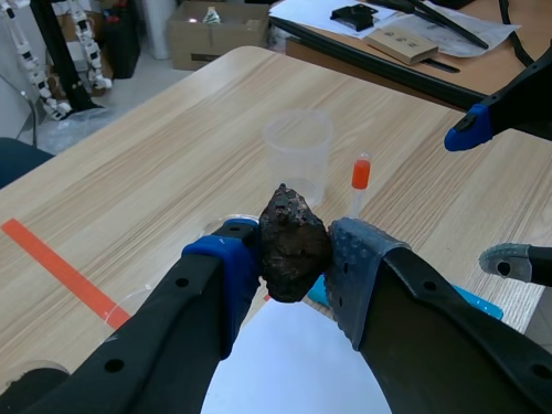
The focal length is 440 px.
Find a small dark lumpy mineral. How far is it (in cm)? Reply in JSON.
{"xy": [296, 245], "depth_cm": 13.6}
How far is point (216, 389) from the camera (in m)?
0.372
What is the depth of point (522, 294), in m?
0.422
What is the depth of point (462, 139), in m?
0.291
